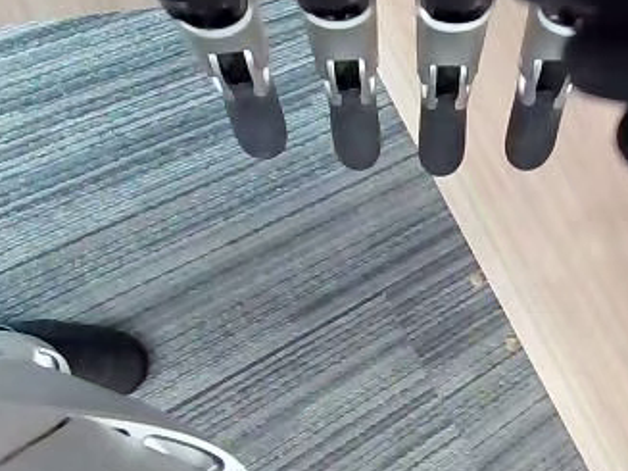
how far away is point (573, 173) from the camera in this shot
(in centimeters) 60.9
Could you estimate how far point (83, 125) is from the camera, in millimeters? 613
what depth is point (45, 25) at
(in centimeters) 62.3
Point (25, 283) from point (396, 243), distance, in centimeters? 35.0
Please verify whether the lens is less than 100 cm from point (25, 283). Yes.
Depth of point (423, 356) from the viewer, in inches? 24.2
